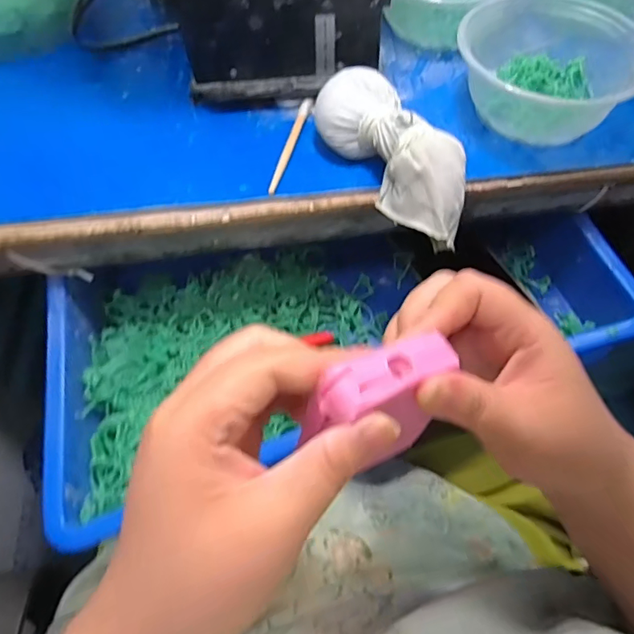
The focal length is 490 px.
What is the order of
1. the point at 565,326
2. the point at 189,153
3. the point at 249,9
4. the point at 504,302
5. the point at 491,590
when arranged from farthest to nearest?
the point at 565,326 → the point at 189,153 → the point at 249,9 → the point at 491,590 → the point at 504,302

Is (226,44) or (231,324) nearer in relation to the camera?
(226,44)

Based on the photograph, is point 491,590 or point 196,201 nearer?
point 491,590

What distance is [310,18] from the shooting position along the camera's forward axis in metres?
0.336

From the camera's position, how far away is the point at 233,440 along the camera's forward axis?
17.8cm

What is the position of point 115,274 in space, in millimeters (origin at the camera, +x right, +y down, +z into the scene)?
(-177, -42, 448)

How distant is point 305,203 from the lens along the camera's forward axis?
345mm

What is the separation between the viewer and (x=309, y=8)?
32.7 cm

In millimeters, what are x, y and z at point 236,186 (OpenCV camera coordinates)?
(-57, -95, 348)

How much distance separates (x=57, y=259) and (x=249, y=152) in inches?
6.26

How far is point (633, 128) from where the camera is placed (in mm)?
360

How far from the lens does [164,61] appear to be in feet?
1.384

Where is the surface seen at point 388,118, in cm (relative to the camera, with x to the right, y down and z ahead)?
(4.8, -13.4, 31.3)

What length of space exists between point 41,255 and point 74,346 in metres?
0.070

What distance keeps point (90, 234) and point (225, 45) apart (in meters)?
0.170

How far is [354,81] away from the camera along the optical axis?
33.3 centimetres

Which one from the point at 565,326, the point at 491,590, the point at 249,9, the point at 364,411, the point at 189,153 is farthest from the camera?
the point at 565,326

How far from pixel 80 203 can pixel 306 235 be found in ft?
0.526

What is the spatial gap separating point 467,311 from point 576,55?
300 millimetres

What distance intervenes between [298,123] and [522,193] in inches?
7.15

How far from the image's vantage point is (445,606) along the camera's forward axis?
0.828 ft

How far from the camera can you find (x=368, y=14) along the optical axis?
333 millimetres

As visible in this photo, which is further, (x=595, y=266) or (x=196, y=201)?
(x=595, y=266)
